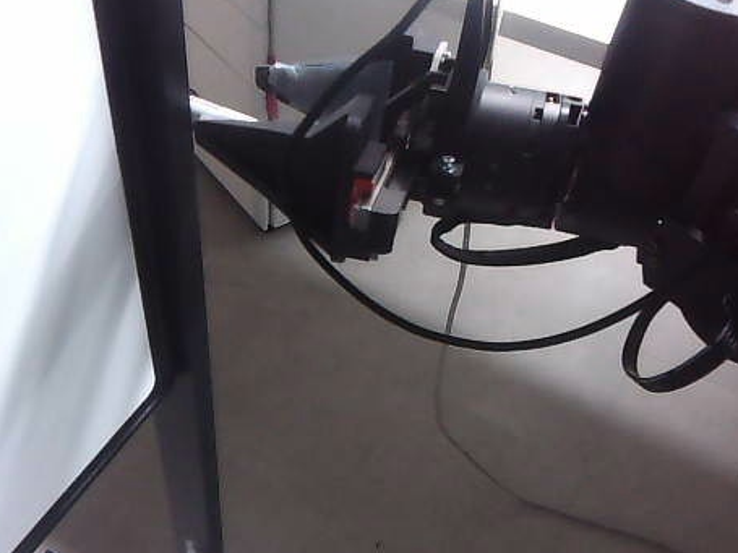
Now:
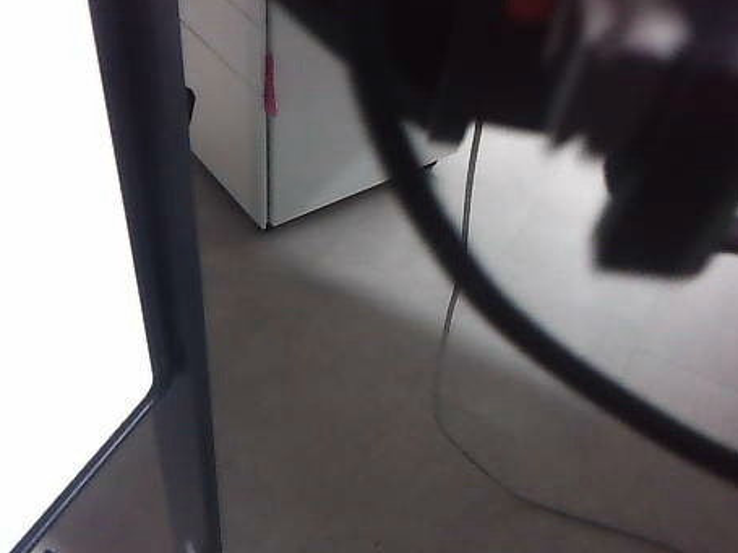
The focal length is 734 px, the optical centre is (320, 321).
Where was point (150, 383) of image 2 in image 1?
[152, 385]
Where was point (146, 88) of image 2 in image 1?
[149, 91]
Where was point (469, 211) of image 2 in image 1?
hidden
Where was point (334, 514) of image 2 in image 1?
[335, 515]
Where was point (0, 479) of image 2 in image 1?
[2, 481]
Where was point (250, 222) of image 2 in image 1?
[252, 223]
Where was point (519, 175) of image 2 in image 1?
hidden
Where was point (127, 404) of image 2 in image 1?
[129, 406]
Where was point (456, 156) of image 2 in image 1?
hidden
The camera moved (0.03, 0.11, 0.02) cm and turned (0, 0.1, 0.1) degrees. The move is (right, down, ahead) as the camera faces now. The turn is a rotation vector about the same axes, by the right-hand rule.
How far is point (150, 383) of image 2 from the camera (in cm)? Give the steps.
Same point in image 1: (152, 385)
Lens distortion: small
With the camera's turn undone = (152, 385) rotated by (0, -0.1, -0.1) degrees = (151, 385)
Disparity in y = 385 - 383 = 2 px, too small to triangulate
Depth by eye: about 43.0 cm
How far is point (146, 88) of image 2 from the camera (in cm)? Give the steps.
Same point in image 1: (149, 91)
Lens distortion: small
With the camera's turn undone = (149, 91) rotated by (0, -0.1, -0.1) degrees = (147, 91)
Disparity in y = 91 - 88 = 3 px, too small to triangulate
Depth by eye: about 31.2 cm
